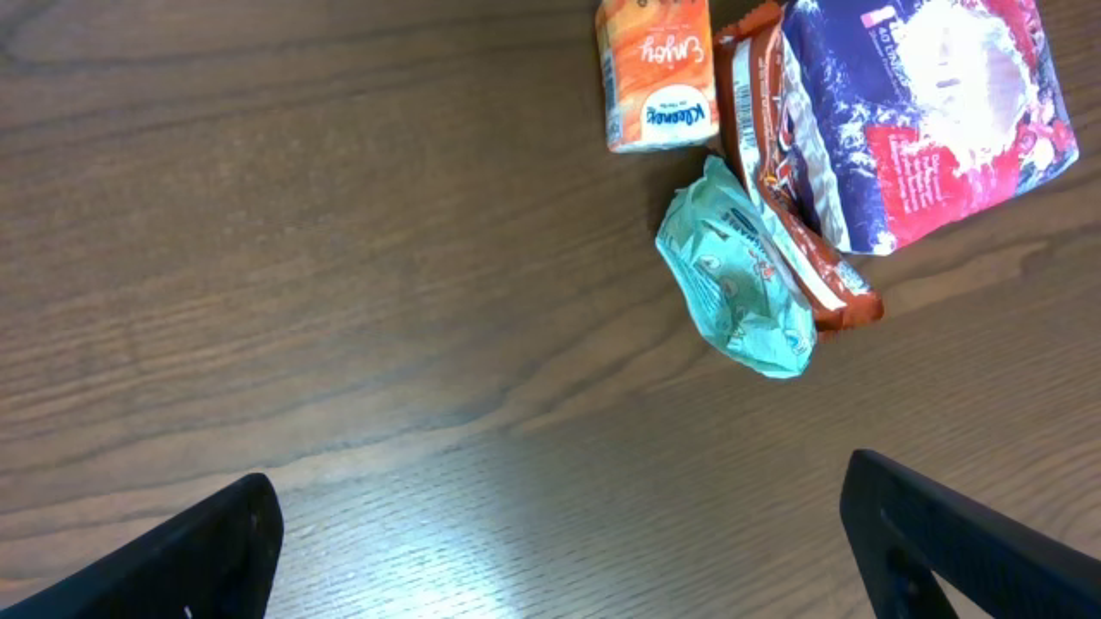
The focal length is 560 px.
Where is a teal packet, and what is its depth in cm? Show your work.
Position in the image: (747, 301)
Opposite edges: (682, 189), (787, 377)
Apparent size = sqrt((787 - 682)^2 + (377 - 189)^2) = 215 px
True size: about 11.0 cm
Distance = focal length * true size / apparent size = 560 * 11.0 / 215 = 28.7 cm
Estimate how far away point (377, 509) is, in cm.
29.3
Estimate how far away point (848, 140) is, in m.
0.26
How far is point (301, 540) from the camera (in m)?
0.29
